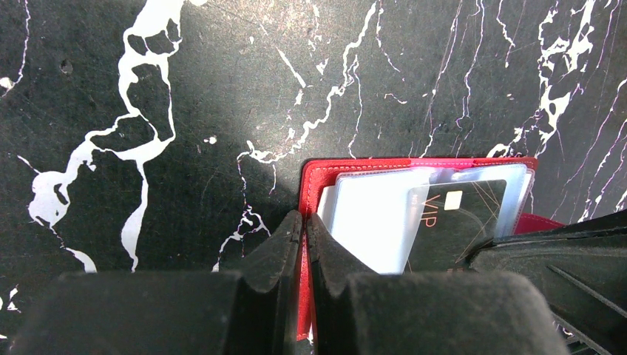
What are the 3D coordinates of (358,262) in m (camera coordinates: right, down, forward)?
(0.014, 0.022, 0.088)

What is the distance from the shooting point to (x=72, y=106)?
10.1 centimetres

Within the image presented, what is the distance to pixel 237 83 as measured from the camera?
0.385ft

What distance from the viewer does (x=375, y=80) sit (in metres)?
0.139

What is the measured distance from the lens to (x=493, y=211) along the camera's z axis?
18.7 centimetres

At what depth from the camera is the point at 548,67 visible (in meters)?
0.178

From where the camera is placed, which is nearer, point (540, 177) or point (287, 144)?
point (287, 144)

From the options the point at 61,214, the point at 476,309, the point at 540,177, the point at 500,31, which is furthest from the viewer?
the point at 540,177

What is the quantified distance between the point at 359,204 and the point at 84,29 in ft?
0.400

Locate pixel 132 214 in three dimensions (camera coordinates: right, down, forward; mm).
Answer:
(-67, 13, 121)

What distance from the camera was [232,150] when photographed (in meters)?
0.126

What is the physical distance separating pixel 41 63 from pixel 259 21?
68mm

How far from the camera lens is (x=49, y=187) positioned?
0.107 metres

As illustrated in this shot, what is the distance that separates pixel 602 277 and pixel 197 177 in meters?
0.196

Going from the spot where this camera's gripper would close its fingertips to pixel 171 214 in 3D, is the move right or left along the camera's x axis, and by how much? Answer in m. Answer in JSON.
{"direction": "left", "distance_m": 0.052}

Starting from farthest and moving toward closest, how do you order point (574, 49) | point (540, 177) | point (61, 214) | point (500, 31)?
point (540, 177) → point (574, 49) → point (500, 31) → point (61, 214)

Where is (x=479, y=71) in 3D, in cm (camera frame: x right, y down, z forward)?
(8.7, -5.5, 15.9)

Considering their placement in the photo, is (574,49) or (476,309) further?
(574,49)

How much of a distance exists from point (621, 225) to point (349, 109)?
14.7cm

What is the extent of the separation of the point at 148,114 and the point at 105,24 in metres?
0.029

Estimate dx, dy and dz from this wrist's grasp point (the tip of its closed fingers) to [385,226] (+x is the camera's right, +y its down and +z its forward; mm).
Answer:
(42, 6, 12)

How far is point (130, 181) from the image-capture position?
0.116 meters

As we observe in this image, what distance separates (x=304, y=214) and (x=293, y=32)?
77mm

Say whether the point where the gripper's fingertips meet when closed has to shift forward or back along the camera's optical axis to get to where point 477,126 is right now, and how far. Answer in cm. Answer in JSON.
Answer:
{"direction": "forward", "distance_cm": 2.4}

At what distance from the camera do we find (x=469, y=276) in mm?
33

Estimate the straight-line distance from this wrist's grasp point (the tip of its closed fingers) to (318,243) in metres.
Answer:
0.047

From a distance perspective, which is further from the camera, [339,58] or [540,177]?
[540,177]
